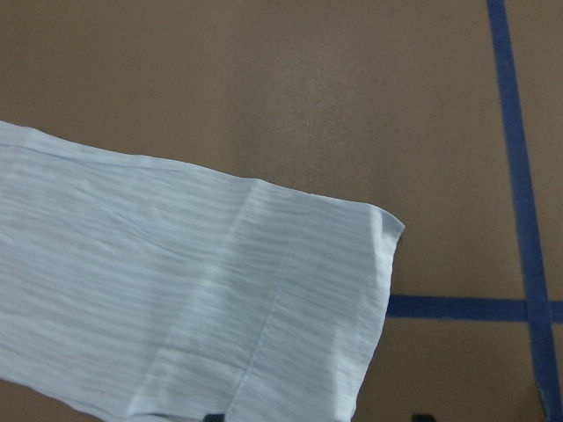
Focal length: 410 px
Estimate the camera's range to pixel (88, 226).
20 cm or so.
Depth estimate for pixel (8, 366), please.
Approximately 18 cm.
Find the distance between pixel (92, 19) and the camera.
It's 24 cm away.
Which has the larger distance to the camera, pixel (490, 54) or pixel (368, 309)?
My answer is pixel (490, 54).
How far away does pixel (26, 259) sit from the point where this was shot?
20 cm from the camera.
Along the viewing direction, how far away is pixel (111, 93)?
Somewhere near 23 cm.
